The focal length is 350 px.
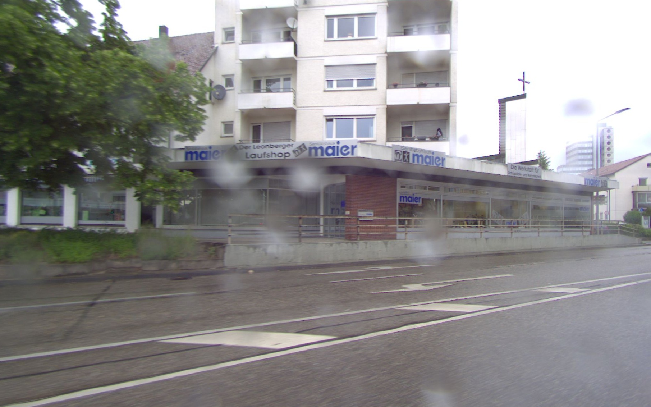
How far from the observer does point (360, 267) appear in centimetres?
1287

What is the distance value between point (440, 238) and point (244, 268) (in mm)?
8662

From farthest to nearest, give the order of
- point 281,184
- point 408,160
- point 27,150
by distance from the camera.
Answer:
point 281,184
point 408,160
point 27,150

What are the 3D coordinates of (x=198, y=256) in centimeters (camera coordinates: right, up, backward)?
(-379, -153, -1065)

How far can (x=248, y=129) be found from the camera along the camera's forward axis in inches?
867

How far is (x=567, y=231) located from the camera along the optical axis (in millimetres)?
23559

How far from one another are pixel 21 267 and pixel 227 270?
4.86m

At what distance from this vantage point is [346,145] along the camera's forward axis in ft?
44.0

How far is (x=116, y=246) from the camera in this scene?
10.4 meters

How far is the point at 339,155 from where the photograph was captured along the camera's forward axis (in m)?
13.5

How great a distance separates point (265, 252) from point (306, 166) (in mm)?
5254

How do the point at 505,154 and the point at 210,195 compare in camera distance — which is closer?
the point at 210,195

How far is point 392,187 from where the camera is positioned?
16000 millimetres

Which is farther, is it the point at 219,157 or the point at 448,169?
the point at 448,169

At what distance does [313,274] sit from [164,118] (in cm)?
641

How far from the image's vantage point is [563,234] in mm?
20050

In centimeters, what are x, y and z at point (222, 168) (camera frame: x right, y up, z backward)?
(-467, 151, -1618)

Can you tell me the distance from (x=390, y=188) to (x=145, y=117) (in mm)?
9920

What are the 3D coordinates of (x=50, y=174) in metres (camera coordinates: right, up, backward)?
(-8.69, 0.88, -11.36)

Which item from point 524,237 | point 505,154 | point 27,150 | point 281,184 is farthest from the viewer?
point 505,154

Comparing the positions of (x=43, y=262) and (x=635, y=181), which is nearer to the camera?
(x=43, y=262)

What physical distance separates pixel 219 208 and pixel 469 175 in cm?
1273

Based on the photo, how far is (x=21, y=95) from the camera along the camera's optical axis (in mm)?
8677
